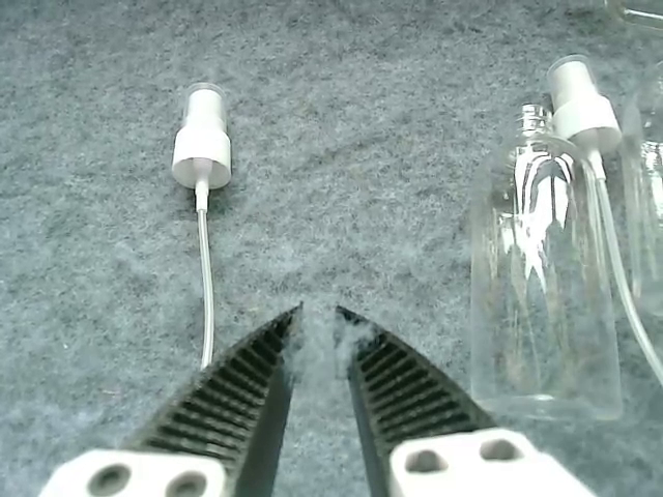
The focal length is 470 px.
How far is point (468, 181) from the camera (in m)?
0.197
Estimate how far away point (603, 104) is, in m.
0.191
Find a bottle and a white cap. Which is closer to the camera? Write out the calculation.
Bottle: at (544, 337), depth ≈ 16.5 cm
White cap: at (583, 109), depth ≈ 18.9 cm
Compare the depths: 16.5 < 18.9
Closer to the camera: bottle
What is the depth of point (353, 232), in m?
0.190
